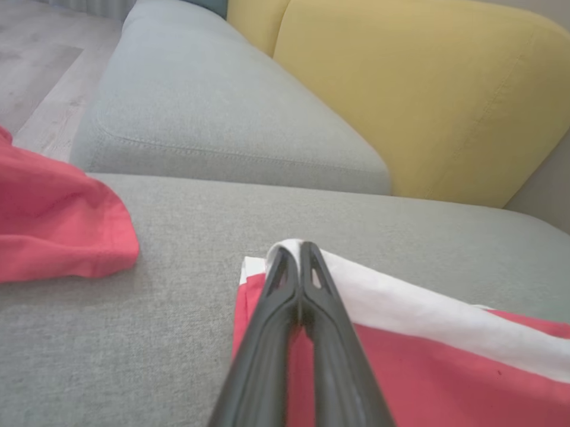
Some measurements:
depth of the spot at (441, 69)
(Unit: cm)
56.1 cm.
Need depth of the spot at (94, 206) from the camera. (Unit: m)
0.190 m.
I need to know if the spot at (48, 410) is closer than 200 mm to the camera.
Yes.
